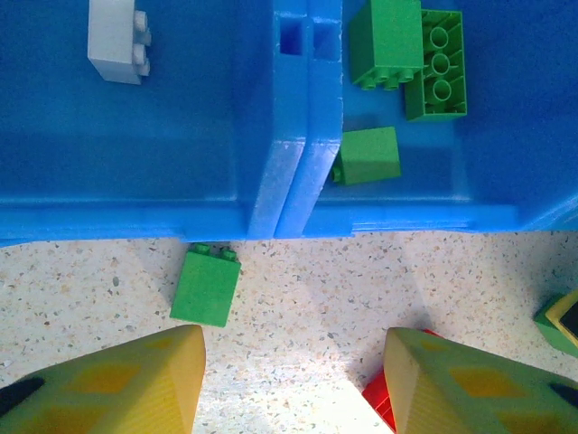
Q1. Suppose you drive the end effector forward by 300 mm. Would you still come up short of the green brick at (556, 339)? (yes/no)
A1. no

Q2. Suppose you drive the end effector forward by 70 mm. Would you still come up short of the small green lego at (368, 157)? (yes/no)
A2. yes

Q3. Is the arm lined up on the small green lego at (368, 157), give or take 30 mm? (yes/no)
A3. no

Q4. On which side, left or right, of the fingers is the green brick at (556, 339)? Reply in plain English.
A4. My answer: right.

